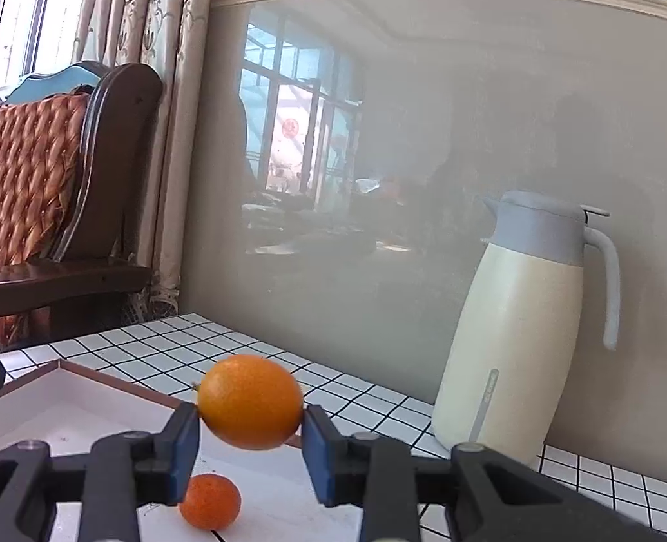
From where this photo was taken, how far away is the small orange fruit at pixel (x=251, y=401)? 13.2 cm
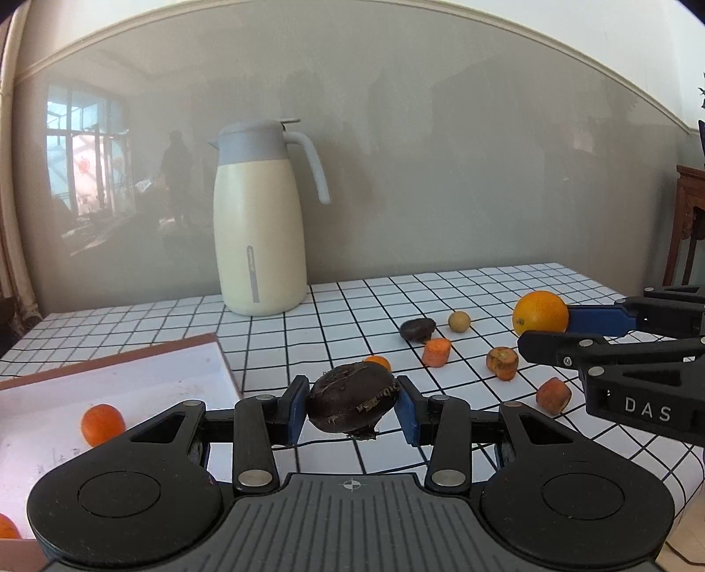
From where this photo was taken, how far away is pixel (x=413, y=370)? 33.5 cm
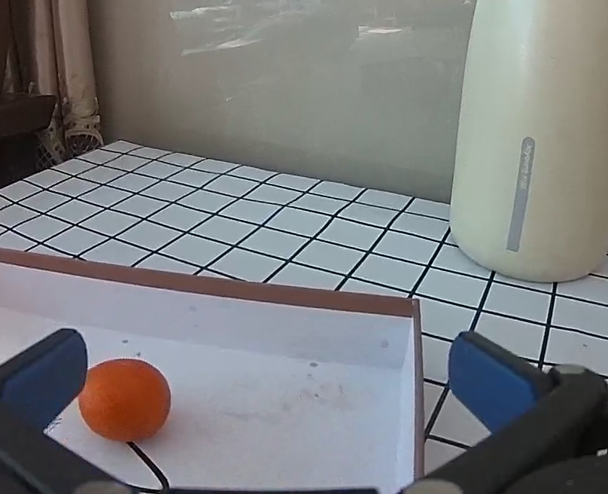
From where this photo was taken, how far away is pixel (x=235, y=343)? 30.9 cm
